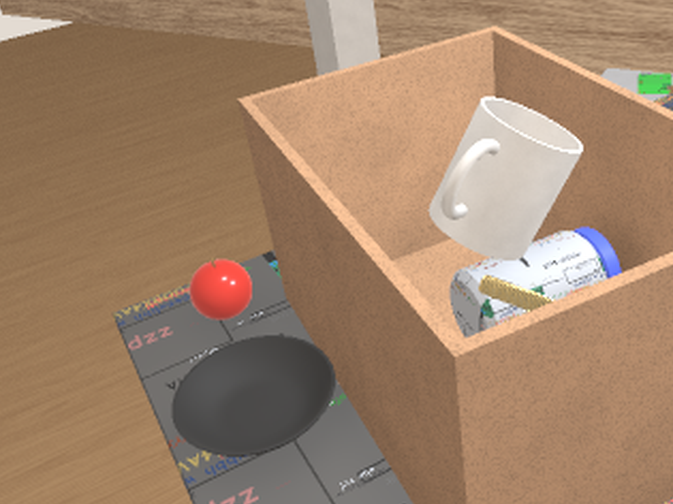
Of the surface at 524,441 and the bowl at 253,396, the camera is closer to the surface at 524,441.
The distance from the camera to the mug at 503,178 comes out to 21.9 inches.
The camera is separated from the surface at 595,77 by 23.7 inches.
